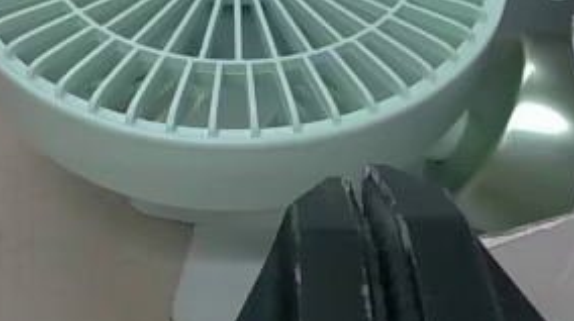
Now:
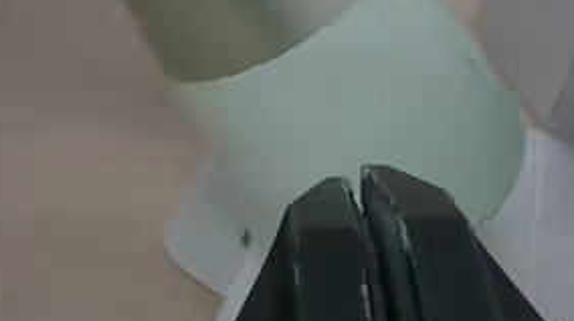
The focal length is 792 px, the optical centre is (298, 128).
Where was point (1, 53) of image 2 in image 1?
out of view
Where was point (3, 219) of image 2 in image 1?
out of view
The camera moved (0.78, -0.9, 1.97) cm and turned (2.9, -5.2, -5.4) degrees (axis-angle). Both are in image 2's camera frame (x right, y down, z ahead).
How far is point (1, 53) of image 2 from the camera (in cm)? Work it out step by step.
Match in image 1: out of view, so can't triangulate
Depth ≈ 27.4 cm
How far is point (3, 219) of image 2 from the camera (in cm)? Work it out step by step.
Match in image 1: out of view, so can't triangulate
Depth ≈ 22.5 cm
